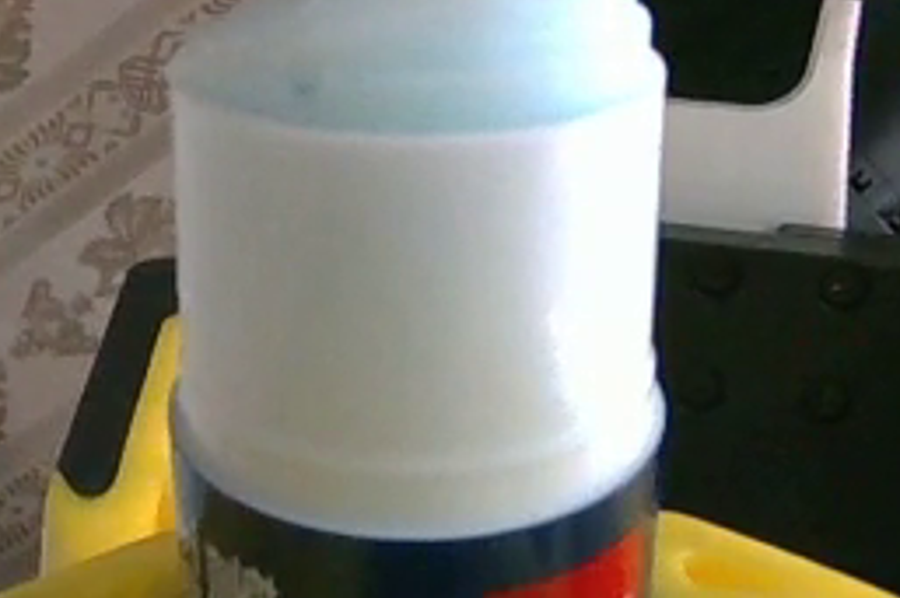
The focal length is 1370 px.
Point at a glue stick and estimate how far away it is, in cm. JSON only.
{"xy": [421, 410], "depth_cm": 6.2}
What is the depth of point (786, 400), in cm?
17.2
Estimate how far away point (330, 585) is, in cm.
6.3
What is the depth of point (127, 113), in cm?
66.8
